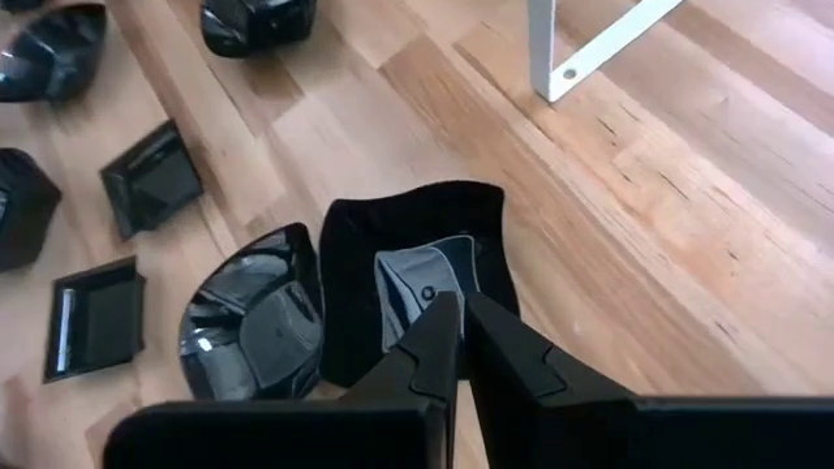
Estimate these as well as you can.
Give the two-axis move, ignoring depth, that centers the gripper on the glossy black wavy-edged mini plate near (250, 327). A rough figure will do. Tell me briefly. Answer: Shift 4 inches left and 3 inches down.
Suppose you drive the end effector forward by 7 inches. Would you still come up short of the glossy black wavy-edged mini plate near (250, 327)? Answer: No.
